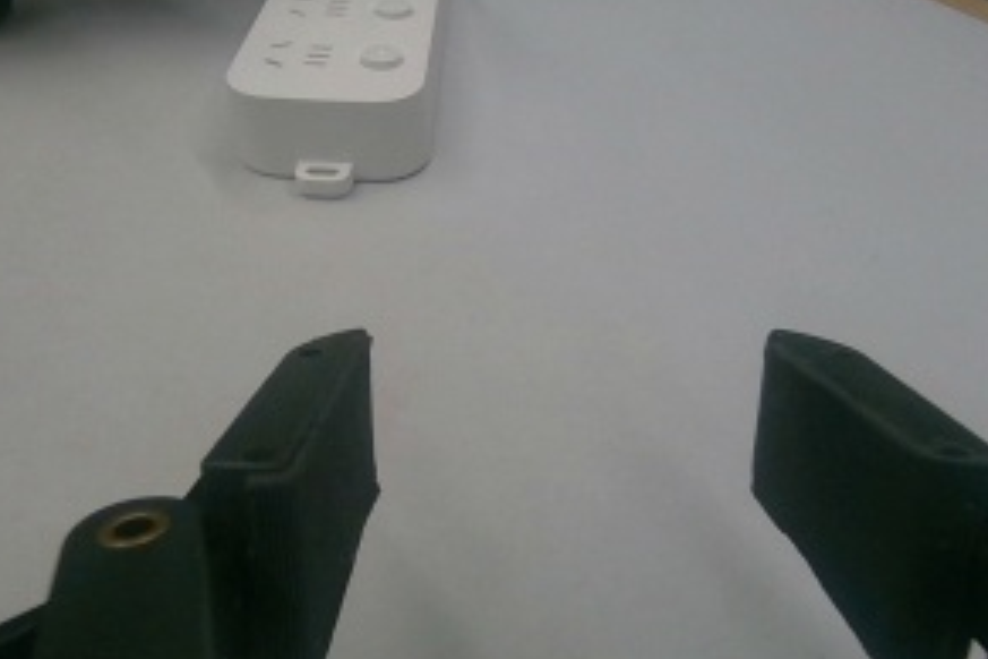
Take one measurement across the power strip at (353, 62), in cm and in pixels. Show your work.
Physical size ~ 7.0 cm
Edge pixels: (232, 62), (436, 62)
Size in pixels = 436 - 232 = 204 px
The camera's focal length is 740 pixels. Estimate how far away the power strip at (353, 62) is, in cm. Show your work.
Distance from the camera = focal length * physical size / size in pixels = 740 * 7.0 / 204 = 25.4 cm
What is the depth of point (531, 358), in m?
0.206
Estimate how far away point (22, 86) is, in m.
0.290
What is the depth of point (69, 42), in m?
0.319
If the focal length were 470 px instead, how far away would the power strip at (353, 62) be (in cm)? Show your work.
Distance from the camera = focal length * physical size / size in pixels = 470 * 7.0 / 204 = 16.1 cm
